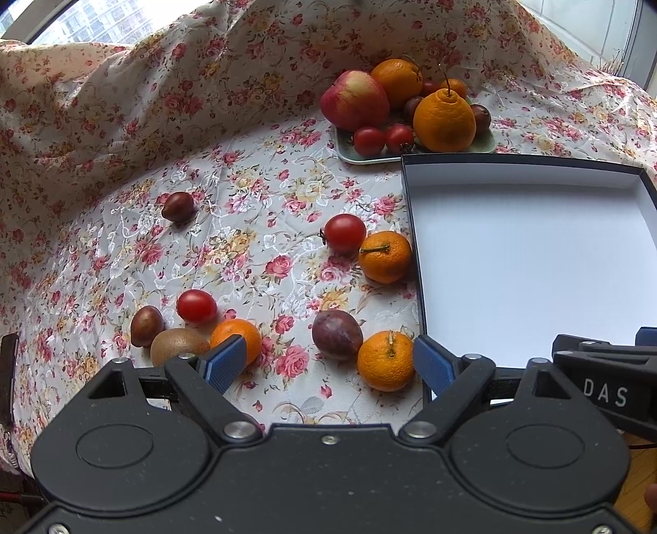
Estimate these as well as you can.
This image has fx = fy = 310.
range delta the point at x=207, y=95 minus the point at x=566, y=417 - 0.296m.
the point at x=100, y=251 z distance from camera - 0.340m.
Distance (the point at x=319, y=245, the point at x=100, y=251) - 0.318m.
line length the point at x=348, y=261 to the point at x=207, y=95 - 0.304m.
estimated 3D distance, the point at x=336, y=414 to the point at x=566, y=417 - 0.185m.
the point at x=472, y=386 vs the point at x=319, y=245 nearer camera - The point at x=472, y=386.
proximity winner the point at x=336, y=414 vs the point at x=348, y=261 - The point at x=336, y=414.
